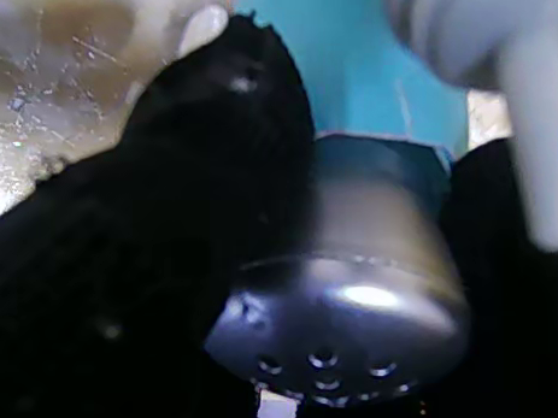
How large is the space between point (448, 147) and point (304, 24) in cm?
3.4

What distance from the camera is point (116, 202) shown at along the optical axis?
0.067m

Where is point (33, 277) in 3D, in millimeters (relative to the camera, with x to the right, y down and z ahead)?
(-22, 6, 61)

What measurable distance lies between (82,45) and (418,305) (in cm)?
18.8

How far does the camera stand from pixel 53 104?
26.7 centimetres

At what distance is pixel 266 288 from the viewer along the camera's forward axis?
0.293 ft

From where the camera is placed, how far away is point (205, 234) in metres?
0.071

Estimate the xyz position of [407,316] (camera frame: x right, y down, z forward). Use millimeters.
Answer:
(18, 15, 89)

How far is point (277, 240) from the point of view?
9.0cm

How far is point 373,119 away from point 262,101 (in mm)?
24

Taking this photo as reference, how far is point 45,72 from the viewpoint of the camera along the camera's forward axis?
252 mm

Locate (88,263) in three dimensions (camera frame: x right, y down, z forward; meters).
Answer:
(-0.018, 0.005, 0.062)

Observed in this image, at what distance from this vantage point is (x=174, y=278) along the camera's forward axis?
0.218 ft

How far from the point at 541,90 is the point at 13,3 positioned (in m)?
0.195

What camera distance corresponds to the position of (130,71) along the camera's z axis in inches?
10.02

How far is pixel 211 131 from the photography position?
0.278ft
